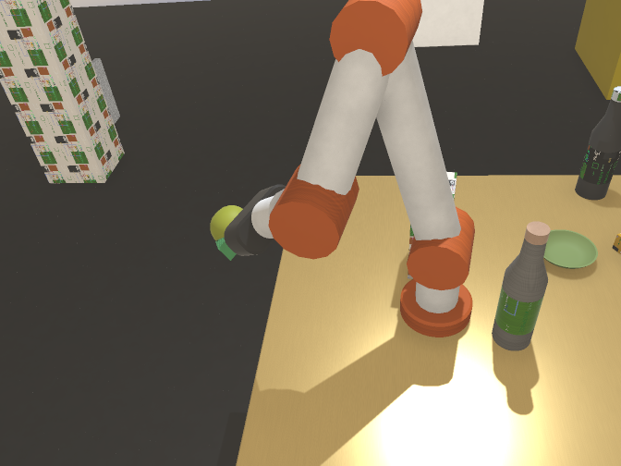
Need depth of the bowl at (569, 250) from the camera. I need it in mm. 1021
How far is the bottle at (522, 291) from where the picture was taken? I need it in mm. 781
How far do you reckon the bowl at (569, 250) is from the spot at pixel (213, 194)? I need it in mm. 2112
Depth reading at the spot at pixel (569, 399)? I need it in mm. 796
